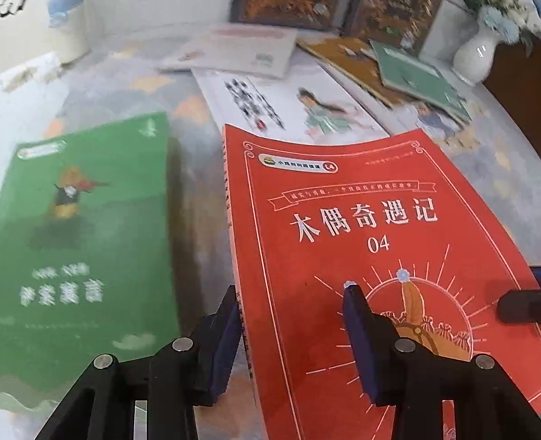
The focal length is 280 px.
the spot at (250, 69) z distance from camera: 30.7 centimetres.
the spot at (206, 126) range from camera: 25.0 centimetres.
distance camera to the spot at (297, 95): 29.3 centimetres.
